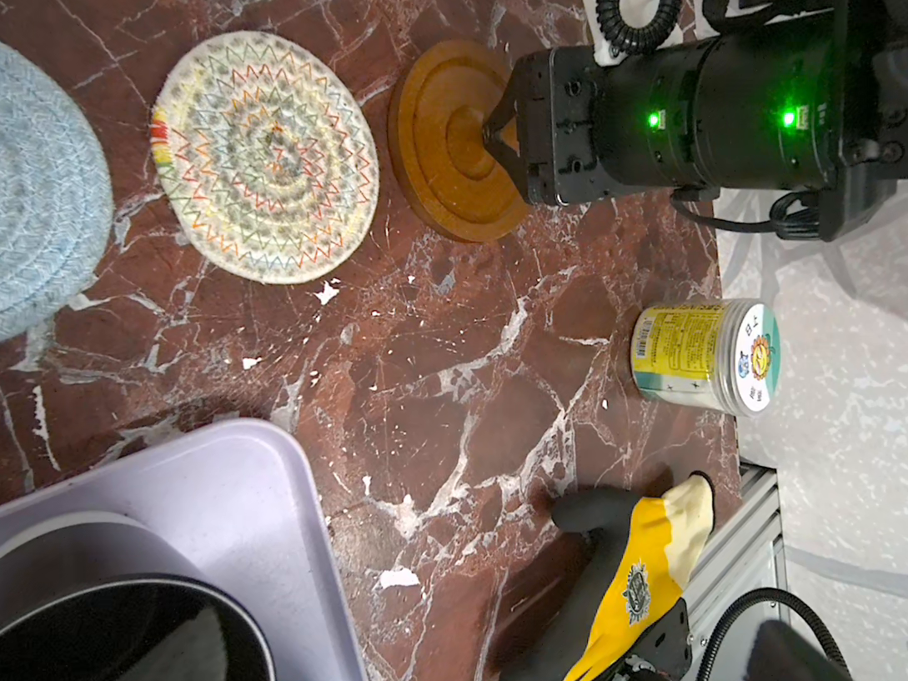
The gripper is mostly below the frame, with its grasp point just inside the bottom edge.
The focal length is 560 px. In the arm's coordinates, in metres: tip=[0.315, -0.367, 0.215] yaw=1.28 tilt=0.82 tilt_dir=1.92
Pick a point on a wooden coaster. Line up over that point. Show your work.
Wooden coaster: at (455, 183)
Spot straight below the gripper: (177, 457)
Error right in the image ≈ 0.147 m
Error up in the image ≈ 0.131 m
Image right, in the arm's axes = (cos(yaw), sin(yaw)) = (cos(1.28), sin(1.28)) = (0.287, 0.958)
Image up, in the arm's axes = (-sin(yaw), cos(yaw)) = (-0.958, 0.287)
Move = error right × image right + error up × image up = 0.147 × (0.287, 0.958) + 0.131 × (-0.958, 0.287) = (-0.083, 0.178) m
Target = tip + move = (0.315, -0.367) + (-0.083, 0.178) = (0.232, -0.189) m
Length of the move = √((-0.083)² + 0.178²) = 0.196 m
Lined up to begin with (within 0.02 m)? 0.196 ≥ 0.02, so no
